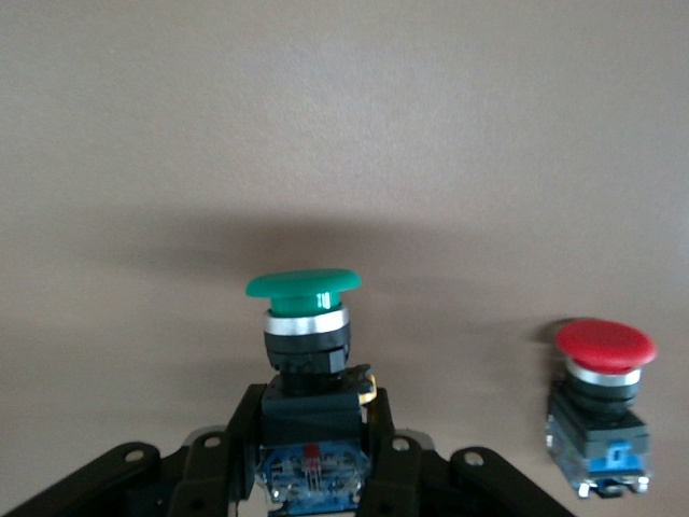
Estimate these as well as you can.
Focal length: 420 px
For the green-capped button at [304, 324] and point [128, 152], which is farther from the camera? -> Comparing the green-capped button at [304, 324] with point [128, 152], the object at greater depth is point [128, 152].
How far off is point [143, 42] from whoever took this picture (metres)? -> The estimated depth of point [143, 42] from the camera is 0.183 metres.
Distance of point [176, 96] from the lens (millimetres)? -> Point [176, 96] has a depth from the camera of 187 millimetres.
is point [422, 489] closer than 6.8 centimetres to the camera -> No.
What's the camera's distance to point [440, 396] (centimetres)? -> In camera coordinates, point [440, 396] has a depth of 21.6 centimetres.
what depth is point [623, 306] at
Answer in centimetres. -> The depth of point [623, 306] is 20.9 centimetres.
